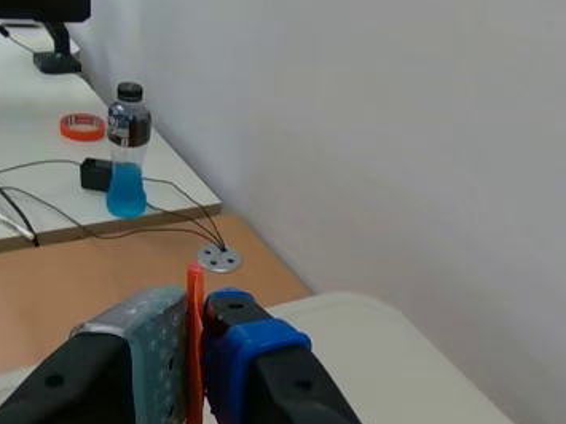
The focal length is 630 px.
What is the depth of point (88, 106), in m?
1.377
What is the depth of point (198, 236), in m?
1.074
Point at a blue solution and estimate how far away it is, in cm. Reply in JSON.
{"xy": [126, 196], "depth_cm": 106.3}
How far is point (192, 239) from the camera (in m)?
1.063
